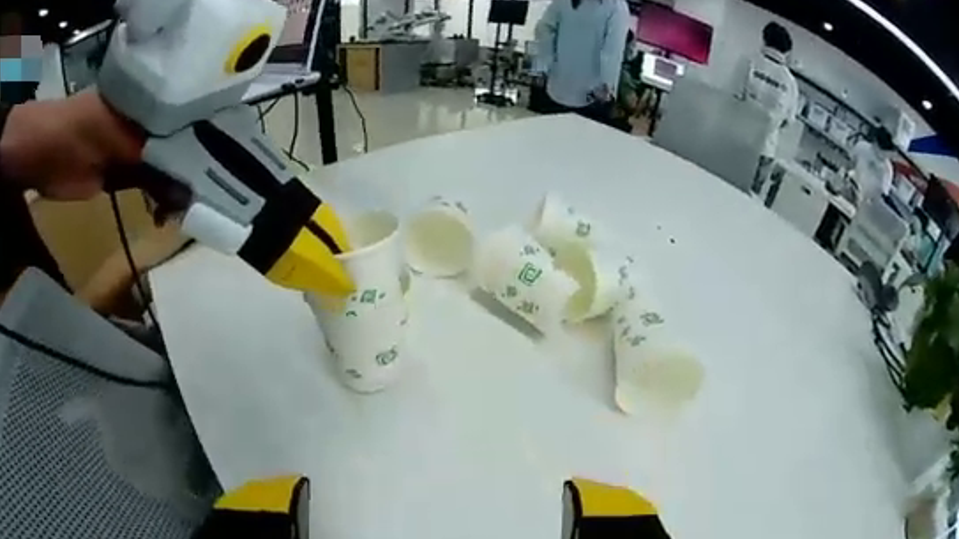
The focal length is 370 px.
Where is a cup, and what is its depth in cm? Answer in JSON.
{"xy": [514, 269], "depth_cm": 30.7}
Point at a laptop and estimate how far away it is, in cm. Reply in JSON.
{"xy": [279, 69], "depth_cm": 58.9}
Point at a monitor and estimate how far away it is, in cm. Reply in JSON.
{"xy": [668, 30], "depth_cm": 168.2}
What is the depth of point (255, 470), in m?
0.216
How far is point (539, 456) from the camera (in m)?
0.238
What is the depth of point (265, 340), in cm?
30.5
